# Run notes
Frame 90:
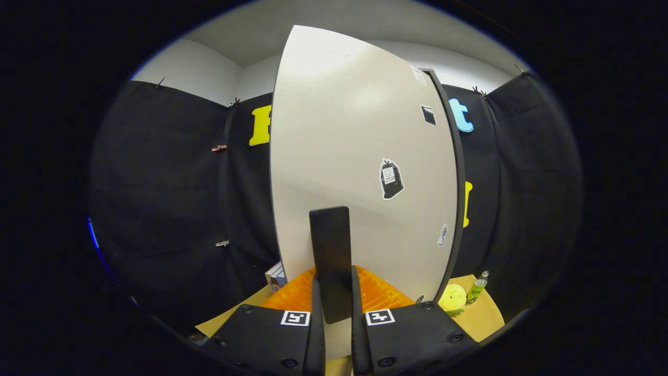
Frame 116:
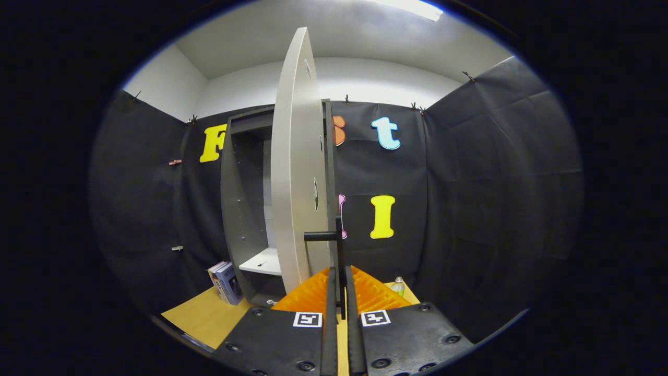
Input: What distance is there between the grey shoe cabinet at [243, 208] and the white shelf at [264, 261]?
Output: approximately 0.230 m
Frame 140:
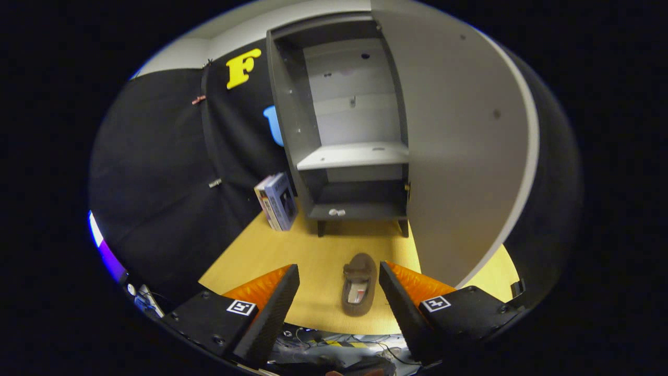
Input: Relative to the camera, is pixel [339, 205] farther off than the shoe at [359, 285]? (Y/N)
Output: Y
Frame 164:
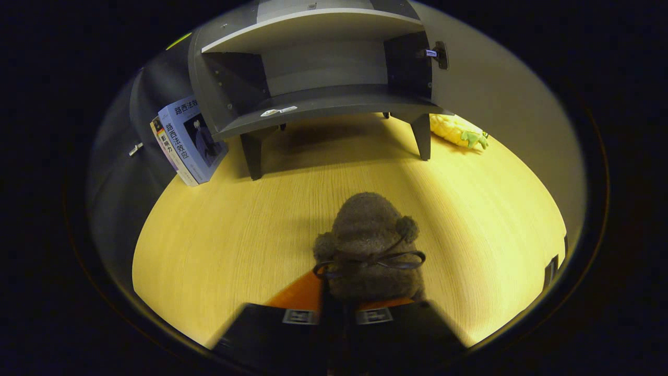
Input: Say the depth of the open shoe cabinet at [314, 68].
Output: approximately 0.353 m
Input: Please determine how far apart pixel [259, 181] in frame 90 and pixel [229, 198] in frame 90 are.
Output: approximately 0.262 m
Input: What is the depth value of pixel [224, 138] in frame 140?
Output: approximately 0.776 m
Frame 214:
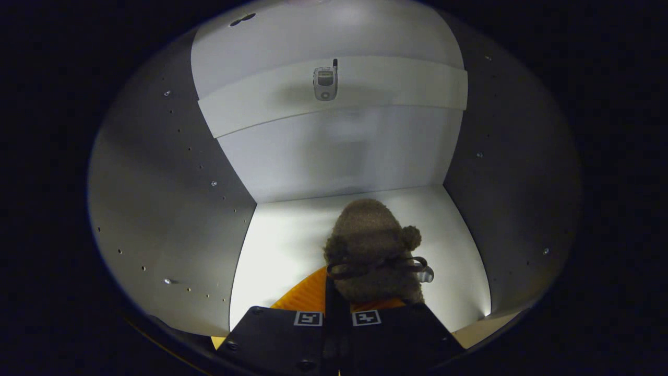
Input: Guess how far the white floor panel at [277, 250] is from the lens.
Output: approximately 0.196 m
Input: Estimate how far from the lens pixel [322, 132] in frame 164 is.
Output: approximately 0.438 m
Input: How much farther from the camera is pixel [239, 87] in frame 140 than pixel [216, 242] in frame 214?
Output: 0.452 m
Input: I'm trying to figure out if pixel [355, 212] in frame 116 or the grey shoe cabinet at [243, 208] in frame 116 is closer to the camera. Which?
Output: the grey shoe cabinet at [243, 208] in frame 116
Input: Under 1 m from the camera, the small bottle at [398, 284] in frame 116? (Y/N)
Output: Y
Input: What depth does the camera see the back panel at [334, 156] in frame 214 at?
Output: approximately 0.210 m
